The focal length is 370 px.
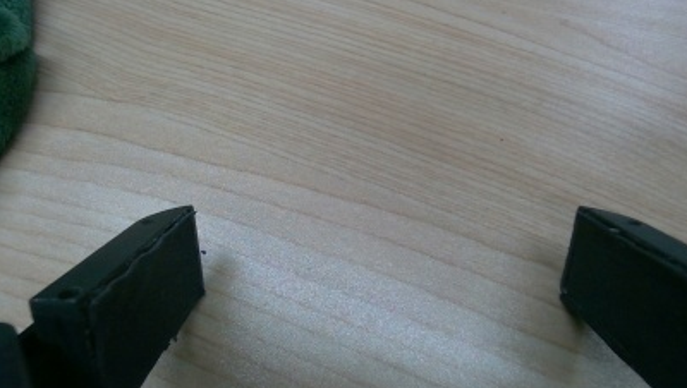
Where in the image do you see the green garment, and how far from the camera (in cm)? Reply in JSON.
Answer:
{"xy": [4, 67], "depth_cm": 12.3}

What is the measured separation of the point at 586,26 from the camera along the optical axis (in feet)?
0.455

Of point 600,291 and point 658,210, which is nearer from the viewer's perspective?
point 600,291

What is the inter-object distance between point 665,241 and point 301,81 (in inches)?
4.17

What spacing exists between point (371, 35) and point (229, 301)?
104 mm

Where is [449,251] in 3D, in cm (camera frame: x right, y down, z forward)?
(2.8, 1.5, 9.9)

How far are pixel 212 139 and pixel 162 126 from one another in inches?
0.70

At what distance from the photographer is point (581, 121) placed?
11.9cm

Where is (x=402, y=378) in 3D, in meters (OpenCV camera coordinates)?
(0.014, 0.043, 0.085)

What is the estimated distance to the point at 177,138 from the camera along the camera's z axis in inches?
4.62

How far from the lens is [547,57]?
132mm

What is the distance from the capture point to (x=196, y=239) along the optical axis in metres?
0.081

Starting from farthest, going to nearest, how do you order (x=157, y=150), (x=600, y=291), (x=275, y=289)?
(x=157, y=150) > (x=275, y=289) > (x=600, y=291)

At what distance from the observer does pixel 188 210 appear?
80 mm

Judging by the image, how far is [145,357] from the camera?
2.53 inches

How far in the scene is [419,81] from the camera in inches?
5.01

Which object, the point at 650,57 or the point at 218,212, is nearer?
the point at 218,212

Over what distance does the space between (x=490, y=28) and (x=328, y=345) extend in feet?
0.410
